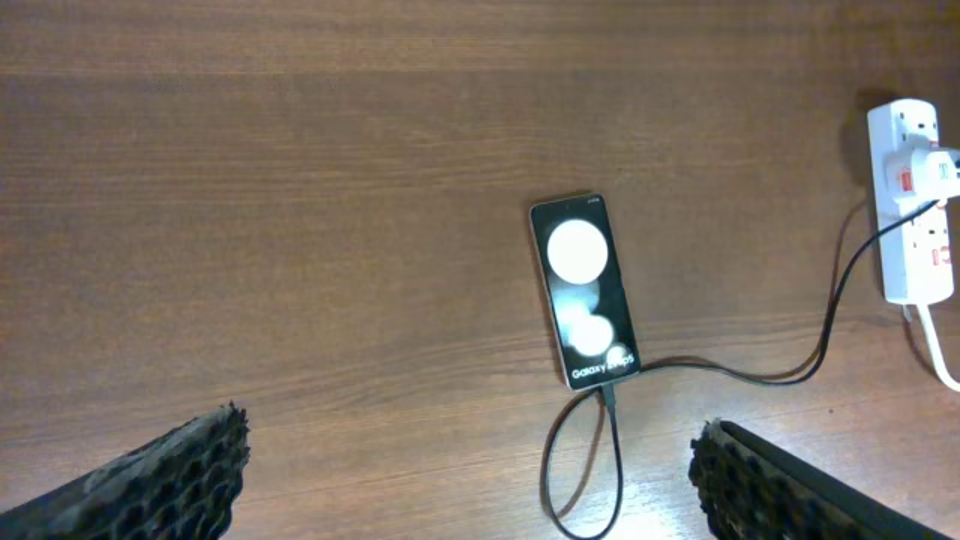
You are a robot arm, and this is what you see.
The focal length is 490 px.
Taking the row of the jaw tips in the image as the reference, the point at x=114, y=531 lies below it.
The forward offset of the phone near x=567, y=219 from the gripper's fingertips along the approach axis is 0.334 m.
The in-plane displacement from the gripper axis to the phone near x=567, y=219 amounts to 0.076 m right and 0.076 m down.
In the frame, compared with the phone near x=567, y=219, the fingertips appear lower.
